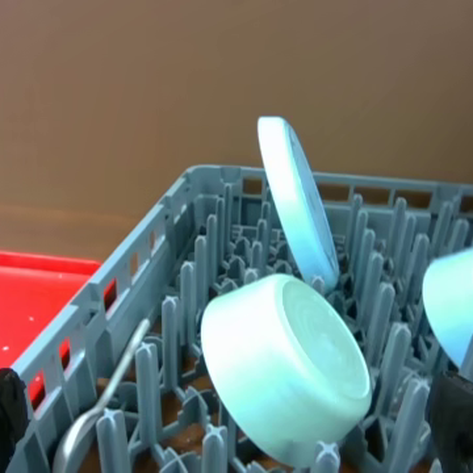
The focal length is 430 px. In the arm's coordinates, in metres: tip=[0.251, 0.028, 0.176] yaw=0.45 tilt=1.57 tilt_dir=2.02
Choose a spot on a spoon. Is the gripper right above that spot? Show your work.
Spoon: at (111, 386)
Going straight down, the gripper lands: below the image
Gap right in the image ≈ -0.078 m
Gap up in the image ≈ 0.159 m
Image right, in the arm's axes = (cos(yaw), sin(yaw)) = (cos(0.45), sin(0.45)) = (0.900, 0.435)
Image up, in the arm's axes = (-sin(yaw), cos(yaw)) = (-0.435, 0.900)
Move = gap right × image right + gap up × image up = -0.078 × (0.900, 0.435) + 0.159 × (-0.435, 0.900) = (-0.139, 0.109) m
Goal = tip + move = (0.251, 0.028) + (-0.139, 0.109) = (0.112, 0.137) m
Distance to move = √((-0.139)² + 0.109²) = 0.177 m
Lined up (within 0.02 m)? 0.177 ≥ 0.02, so no
